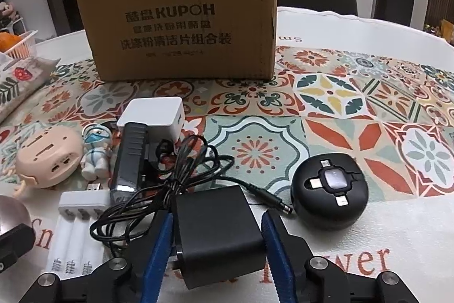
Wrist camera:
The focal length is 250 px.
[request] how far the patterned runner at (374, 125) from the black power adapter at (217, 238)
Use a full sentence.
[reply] A straight line from the patterned runner to the black power adapter would be 8.0 in long.
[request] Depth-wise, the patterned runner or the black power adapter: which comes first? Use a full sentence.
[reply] From the camera's viewpoint, the closer of the patterned runner and the black power adapter is the black power adapter.
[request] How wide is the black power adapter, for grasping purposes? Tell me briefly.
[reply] Measured across, the black power adapter comes to 1.6 in.
